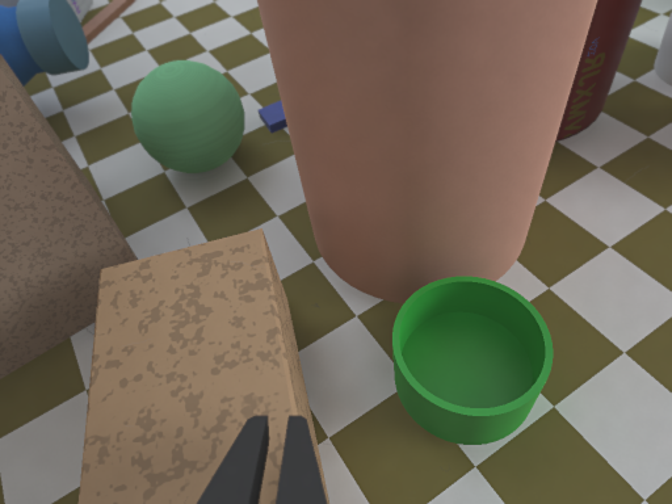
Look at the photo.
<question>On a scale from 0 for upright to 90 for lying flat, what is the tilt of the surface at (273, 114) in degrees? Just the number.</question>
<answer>89</answer>
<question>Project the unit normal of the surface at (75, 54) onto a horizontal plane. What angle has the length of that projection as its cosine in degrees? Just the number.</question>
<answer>1</answer>
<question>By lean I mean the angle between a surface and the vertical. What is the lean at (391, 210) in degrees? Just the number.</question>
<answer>0</answer>
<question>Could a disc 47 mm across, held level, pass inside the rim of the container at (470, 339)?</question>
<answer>no</answer>
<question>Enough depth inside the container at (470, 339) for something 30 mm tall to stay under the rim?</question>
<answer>no</answer>
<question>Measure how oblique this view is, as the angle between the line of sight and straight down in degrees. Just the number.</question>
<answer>39</answer>
